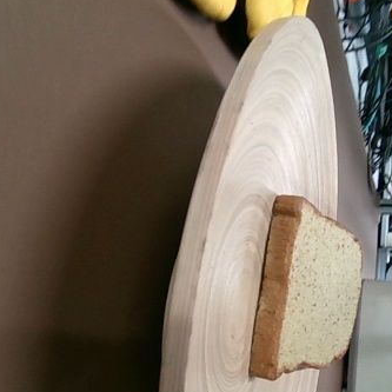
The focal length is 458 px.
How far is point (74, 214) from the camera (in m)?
0.165
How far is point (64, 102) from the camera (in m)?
0.159
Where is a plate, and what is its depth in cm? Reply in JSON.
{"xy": [256, 201], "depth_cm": 25.3}
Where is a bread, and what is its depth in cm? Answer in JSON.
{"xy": [310, 292], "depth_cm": 31.3}
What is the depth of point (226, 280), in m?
0.227
